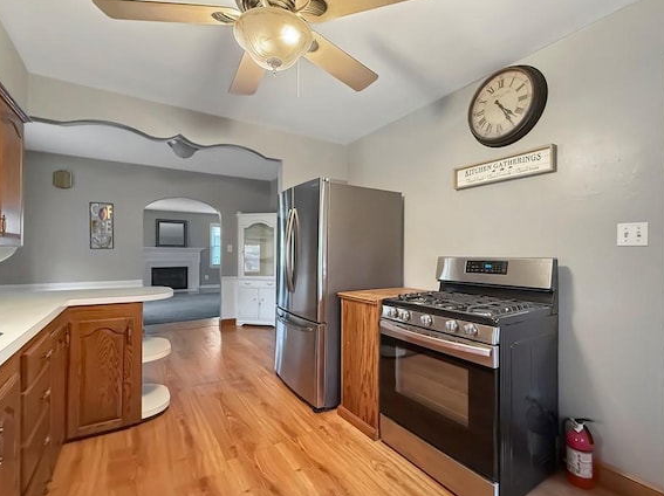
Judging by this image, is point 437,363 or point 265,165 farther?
point 265,165

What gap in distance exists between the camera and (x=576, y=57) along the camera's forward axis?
184 cm

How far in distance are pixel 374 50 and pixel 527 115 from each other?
99cm

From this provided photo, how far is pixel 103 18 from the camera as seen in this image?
1.78 meters

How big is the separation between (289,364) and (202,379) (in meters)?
0.90

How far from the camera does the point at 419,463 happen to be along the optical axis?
5.99 feet

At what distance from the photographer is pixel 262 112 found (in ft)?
9.65

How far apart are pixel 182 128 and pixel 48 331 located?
1.86 meters

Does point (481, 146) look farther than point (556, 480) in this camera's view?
Yes

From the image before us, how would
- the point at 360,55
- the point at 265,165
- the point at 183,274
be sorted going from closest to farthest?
1. the point at 360,55
2. the point at 265,165
3. the point at 183,274

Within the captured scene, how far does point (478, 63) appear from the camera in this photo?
7.10 feet

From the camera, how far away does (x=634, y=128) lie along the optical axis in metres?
1.64

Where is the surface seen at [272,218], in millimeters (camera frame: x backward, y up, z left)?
(-5335, 467, 936)

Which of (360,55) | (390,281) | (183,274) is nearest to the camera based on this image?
(360,55)

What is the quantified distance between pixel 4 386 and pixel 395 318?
1681 millimetres

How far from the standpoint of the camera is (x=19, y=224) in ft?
7.24

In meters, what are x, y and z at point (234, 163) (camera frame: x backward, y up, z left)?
(-4.98, 1.24, 1.42)

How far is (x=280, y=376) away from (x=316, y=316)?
2.98 ft

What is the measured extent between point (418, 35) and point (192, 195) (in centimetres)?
457

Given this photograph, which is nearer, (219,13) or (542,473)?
(219,13)

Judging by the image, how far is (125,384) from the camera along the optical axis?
87.4 inches

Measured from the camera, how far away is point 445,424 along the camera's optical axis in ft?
5.57

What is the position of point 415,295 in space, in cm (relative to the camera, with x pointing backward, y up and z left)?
(-215, -30, -53)
